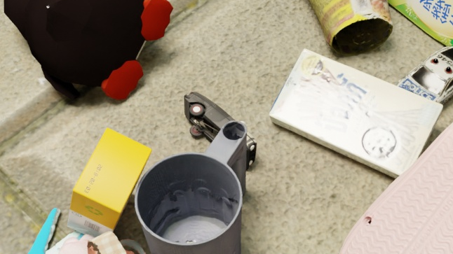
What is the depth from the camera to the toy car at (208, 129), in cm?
63.6
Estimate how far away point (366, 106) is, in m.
0.62
